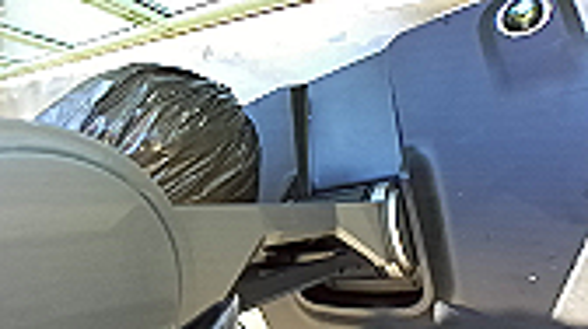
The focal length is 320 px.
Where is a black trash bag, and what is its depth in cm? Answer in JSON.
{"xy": [152, 110], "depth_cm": 33.1}
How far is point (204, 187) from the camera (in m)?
0.341
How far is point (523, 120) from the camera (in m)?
0.381
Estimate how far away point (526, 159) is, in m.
0.375
